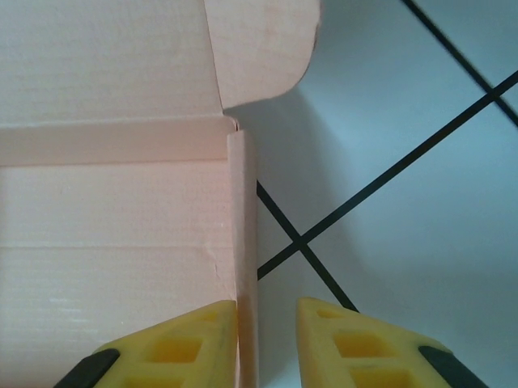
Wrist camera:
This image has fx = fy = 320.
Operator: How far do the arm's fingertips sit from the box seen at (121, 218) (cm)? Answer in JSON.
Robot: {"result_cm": 8.4}
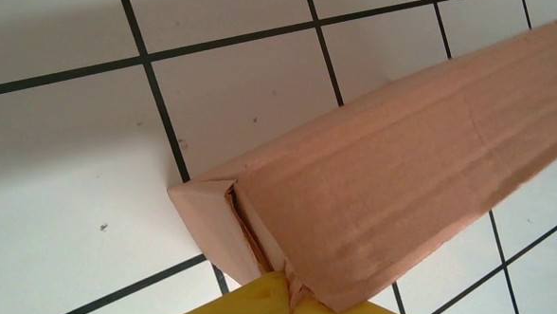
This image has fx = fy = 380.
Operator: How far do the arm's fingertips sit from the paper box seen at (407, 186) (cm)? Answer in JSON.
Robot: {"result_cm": 4.5}
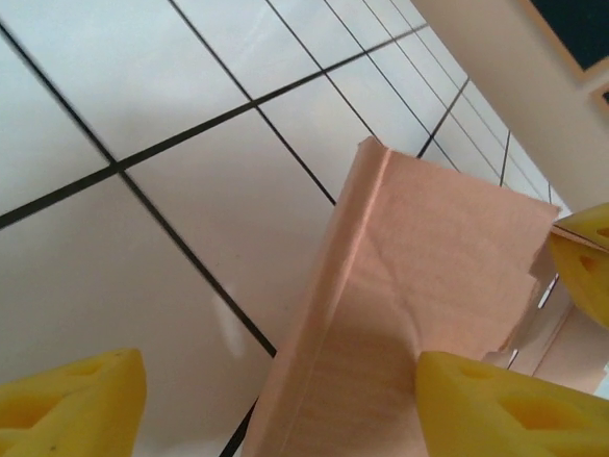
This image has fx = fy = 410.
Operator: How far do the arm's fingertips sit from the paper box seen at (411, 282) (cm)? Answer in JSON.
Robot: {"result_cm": 3.9}
